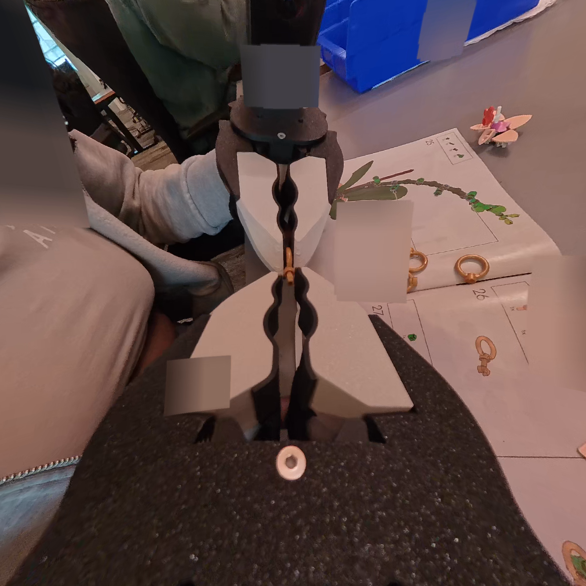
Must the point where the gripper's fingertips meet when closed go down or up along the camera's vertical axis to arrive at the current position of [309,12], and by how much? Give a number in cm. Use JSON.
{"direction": "up", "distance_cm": 14.7}

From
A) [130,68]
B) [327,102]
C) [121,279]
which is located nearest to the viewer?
[121,279]

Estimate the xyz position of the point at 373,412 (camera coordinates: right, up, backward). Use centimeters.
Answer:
(2.0, -3.0, -6.3)

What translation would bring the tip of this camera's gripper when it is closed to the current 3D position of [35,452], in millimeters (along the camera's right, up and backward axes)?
(-156, -108, -7)

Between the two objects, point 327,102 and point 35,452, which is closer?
point 35,452

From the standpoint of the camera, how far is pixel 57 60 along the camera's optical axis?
10.594ft

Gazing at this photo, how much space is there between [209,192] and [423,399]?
306mm

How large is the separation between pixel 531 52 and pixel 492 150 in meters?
0.201

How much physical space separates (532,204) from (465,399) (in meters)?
0.160

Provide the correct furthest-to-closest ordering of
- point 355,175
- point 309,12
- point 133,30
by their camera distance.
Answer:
1. point 133,30
2. point 355,175
3. point 309,12

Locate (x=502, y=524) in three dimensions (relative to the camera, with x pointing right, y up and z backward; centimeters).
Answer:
(3.8, -4.2, -4.5)

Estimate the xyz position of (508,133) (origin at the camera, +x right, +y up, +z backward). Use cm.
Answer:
(19.5, 14.4, -22.2)

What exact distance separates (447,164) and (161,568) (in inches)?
12.32

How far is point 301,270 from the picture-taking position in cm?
12.4

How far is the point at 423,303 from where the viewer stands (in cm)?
17.0

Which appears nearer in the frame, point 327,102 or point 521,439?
point 521,439

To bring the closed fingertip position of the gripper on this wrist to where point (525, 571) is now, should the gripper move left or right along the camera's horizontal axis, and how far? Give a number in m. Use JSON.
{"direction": "right", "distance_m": 0.037}

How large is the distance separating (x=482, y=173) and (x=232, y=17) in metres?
0.677

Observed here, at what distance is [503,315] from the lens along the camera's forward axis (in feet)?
0.488

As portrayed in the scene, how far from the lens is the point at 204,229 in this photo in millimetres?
335

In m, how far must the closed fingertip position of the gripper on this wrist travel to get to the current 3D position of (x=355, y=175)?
0.199

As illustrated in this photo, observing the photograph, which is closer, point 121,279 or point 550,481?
point 550,481

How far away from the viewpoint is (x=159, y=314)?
1.002ft

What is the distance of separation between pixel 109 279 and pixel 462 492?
0.283m

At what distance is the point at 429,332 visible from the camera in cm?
15.9

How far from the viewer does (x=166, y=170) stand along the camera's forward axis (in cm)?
31.6

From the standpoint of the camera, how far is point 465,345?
14.7 cm
